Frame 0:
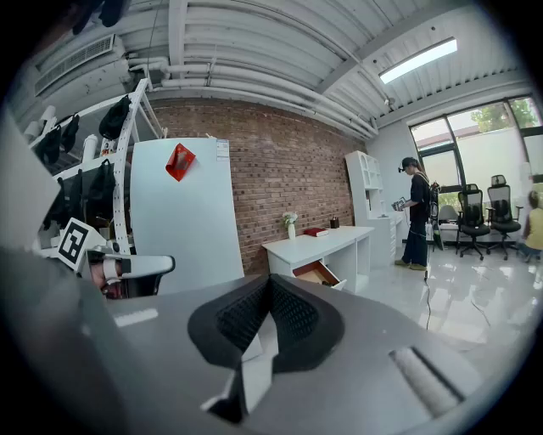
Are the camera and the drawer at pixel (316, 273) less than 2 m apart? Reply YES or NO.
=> YES
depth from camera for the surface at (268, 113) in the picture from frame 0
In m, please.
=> 1.48 m
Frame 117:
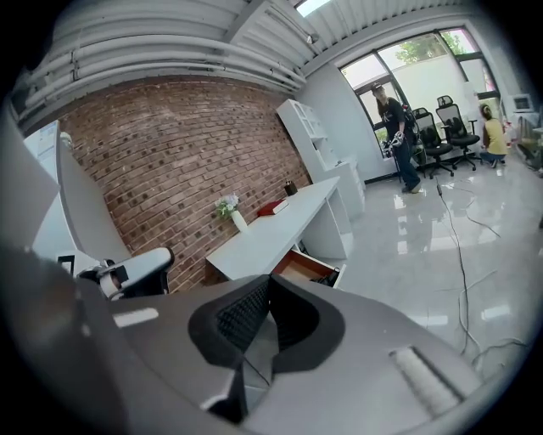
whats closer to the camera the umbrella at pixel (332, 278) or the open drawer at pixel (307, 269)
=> The umbrella
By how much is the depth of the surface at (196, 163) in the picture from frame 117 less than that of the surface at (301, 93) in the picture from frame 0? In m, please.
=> 0.52 m
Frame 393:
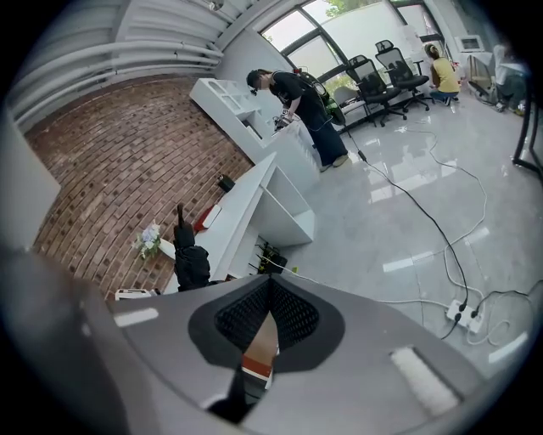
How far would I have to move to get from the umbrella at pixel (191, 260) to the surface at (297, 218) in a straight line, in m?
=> 1.15 m
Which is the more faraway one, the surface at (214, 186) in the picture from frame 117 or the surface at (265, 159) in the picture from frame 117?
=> The surface at (265, 159) in the picture from frame 117
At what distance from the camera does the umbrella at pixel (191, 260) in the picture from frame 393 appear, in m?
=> 0.22 m
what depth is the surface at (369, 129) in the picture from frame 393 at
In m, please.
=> 1.60 m
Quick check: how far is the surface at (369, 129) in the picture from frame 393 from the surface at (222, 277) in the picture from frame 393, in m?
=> 2.66 m
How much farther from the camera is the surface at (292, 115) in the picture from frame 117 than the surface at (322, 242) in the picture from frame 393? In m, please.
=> 0.52 m
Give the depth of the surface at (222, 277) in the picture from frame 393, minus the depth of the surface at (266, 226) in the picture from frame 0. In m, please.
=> -0.96 m
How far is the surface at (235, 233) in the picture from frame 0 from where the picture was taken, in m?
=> 0.66 m
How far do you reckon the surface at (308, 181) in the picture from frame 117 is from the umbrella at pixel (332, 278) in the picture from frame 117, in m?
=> 1.65 m
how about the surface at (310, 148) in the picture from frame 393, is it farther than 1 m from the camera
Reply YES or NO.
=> YES
